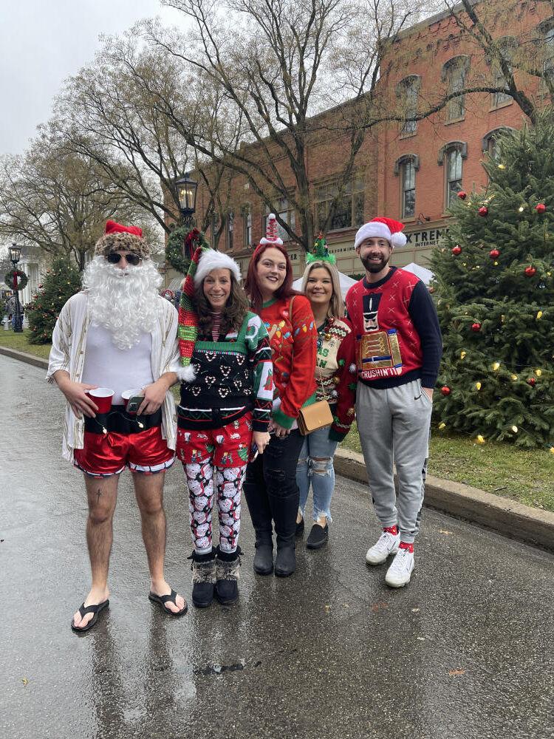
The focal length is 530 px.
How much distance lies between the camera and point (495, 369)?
5188 mm

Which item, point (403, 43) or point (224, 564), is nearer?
point (224, 564)

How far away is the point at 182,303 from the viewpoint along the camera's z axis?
2861mm

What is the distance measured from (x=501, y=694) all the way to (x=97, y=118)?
23405mm

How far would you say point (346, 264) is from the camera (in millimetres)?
22000

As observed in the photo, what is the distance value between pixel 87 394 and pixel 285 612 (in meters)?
1.54

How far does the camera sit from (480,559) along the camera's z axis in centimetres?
340

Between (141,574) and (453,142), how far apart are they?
60.4 ft

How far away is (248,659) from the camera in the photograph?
2424mm

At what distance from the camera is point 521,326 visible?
203 inches

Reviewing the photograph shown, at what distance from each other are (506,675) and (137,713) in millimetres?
1570

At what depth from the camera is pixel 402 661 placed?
2406mm

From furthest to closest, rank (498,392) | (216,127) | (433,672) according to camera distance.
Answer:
(216,127) → (498,392) → (433,672)

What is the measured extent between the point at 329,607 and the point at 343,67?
1589 centimetres

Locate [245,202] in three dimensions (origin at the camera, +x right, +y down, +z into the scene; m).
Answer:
(-1.30, -6.90, 21.73)

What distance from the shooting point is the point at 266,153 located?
17.1 meters

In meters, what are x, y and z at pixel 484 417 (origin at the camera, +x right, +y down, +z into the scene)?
(2.11, 0.49, 5.34)

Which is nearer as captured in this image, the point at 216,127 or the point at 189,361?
the point at 189,361

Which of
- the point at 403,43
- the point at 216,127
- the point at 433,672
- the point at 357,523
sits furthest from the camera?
the point at 216,127

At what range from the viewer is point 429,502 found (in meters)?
4.36

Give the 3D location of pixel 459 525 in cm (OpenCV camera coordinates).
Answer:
(137, 118, 396)

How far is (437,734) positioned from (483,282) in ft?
14.8

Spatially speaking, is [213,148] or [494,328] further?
[213,148]
